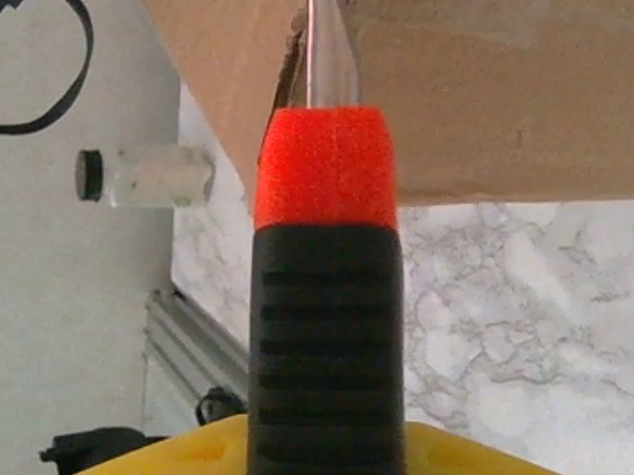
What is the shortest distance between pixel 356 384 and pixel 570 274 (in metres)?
0.23

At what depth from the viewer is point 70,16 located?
2.195 feet

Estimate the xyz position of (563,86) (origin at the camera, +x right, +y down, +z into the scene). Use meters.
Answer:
(0.051, -0.031, 0.142)

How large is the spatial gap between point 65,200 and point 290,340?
2.264ft

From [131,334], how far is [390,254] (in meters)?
0.75

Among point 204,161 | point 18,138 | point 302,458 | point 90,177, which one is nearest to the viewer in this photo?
point 302,458

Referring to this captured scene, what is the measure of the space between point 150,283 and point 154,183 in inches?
8.94

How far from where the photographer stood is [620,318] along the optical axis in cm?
25.5

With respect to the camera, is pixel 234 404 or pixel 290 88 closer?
pixel 290 88

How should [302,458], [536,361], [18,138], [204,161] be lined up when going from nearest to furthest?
[302,458] < [536,361] < [204,161] < [18,138]

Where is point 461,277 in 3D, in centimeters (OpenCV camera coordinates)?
(6.7, 1.8, 33.0)

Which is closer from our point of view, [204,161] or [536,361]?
[536,361]

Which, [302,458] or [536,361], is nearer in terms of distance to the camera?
[302,458]

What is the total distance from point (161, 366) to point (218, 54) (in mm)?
635

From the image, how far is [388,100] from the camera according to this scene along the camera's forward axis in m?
0.12

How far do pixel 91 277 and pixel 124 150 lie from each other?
220 millimetres

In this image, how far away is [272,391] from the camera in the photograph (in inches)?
2.58

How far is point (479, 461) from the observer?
82 mm

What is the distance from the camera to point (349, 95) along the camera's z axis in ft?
0.26

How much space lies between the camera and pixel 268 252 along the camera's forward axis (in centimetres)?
6.8

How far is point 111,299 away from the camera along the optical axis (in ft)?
2.49

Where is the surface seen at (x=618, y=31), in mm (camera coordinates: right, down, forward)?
(61, -42, 138)

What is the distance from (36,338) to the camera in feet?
2.39
